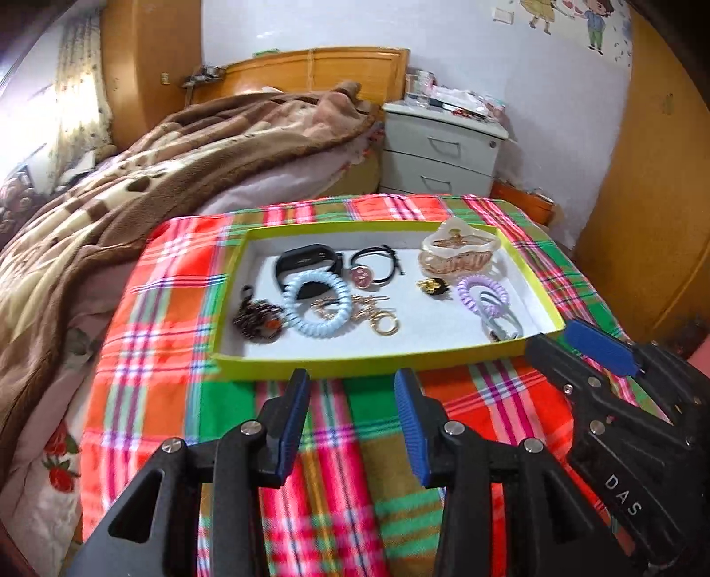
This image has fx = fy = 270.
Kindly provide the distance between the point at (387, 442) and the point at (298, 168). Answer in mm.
561 mm or so.

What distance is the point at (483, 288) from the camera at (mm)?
Maybe 251 mm.

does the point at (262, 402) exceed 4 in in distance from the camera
yes

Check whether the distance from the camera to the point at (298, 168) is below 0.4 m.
no

